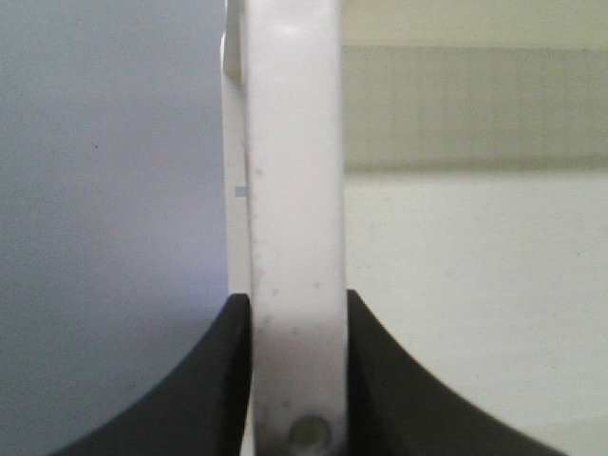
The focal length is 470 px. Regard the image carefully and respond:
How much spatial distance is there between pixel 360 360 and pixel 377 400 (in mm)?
13

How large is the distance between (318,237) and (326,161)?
0.049 ft

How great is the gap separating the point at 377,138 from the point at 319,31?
228mm

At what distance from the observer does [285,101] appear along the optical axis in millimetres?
92

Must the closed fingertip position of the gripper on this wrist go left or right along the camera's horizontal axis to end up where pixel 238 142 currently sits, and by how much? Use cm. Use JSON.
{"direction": "left", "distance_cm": 3.2}

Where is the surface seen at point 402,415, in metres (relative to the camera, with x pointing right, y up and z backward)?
(0.016, -0.030, -0.068)

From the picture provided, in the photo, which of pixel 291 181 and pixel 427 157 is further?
pixel 427 157

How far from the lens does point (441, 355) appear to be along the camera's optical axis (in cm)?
30.1

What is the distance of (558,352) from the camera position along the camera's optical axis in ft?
1.043

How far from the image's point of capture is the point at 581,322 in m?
0.323

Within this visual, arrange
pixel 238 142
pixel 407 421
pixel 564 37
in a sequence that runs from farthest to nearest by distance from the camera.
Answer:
pixel 564 37 > pixel 238 142 > pixel 407 421

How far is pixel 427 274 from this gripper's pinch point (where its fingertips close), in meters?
0.206

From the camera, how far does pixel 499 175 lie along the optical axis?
0.316m

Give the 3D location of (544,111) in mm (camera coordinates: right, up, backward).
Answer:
(175, 68, -329)

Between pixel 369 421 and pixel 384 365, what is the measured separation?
0.40 inches

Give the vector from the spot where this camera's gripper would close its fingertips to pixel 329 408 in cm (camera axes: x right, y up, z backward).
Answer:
(0.7, -0.7, 3.2)

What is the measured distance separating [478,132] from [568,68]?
98 millimetres

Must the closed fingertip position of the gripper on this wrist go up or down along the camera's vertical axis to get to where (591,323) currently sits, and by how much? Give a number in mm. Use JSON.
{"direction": "down", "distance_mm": 48}

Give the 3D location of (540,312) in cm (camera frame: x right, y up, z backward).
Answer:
(16.6, -6.9, -31.9)

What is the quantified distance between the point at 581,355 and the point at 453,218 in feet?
0.422

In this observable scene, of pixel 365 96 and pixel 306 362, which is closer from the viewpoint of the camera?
pixel 306 362

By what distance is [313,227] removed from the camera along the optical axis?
92 mm

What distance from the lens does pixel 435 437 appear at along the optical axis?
62 mm

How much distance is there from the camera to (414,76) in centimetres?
33.2

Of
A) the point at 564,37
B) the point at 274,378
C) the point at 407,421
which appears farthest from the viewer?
the point at 564,37

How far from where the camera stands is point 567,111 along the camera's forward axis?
13.10 inches

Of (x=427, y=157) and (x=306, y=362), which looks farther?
(x=427, y=157)
